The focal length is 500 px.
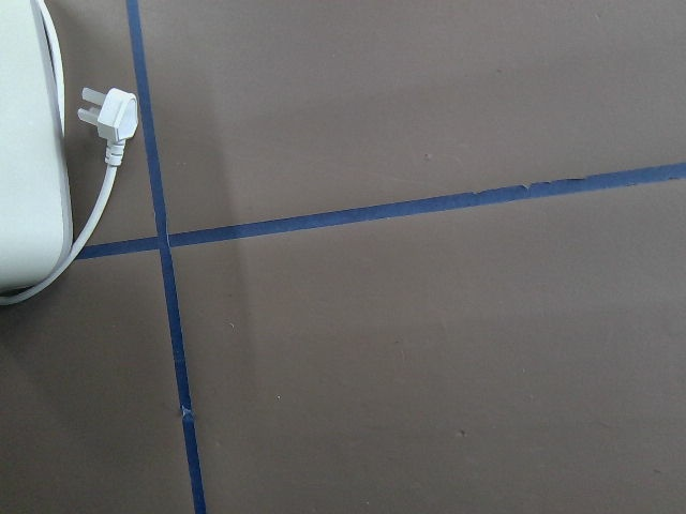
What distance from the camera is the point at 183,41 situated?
0.374m

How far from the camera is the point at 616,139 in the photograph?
0.317 meters

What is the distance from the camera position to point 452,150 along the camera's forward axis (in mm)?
338

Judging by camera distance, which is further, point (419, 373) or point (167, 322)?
point (167, 322)

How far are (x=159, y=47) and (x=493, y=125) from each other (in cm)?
25.5

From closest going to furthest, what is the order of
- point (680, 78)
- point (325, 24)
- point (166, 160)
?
point (680, 78) → point (325, 24) → point (166, 160)

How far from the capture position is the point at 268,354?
0.372 metres

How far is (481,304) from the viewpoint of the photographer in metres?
0.339

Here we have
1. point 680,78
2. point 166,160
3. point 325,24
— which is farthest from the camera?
point 166,160

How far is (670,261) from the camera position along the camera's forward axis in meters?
0.314

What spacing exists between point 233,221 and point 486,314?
0.637 feet

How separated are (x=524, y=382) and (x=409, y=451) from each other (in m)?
0.093

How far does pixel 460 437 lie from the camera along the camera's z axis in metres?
0.346

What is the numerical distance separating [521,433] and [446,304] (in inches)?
3.93

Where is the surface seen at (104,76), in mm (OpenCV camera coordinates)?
(-187, -144, 389)

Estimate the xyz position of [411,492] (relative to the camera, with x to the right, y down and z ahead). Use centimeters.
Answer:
(4.8, 16.5, 35.5)

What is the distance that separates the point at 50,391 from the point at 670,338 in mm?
465

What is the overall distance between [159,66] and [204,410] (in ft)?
0.873

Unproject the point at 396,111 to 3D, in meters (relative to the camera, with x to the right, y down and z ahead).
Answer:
(0.036, -0.103, 0.345)

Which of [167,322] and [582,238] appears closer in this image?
[582,238]

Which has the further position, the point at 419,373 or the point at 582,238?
the point at 419,373

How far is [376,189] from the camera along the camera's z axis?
350 millimetres

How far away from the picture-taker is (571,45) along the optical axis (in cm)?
32.0
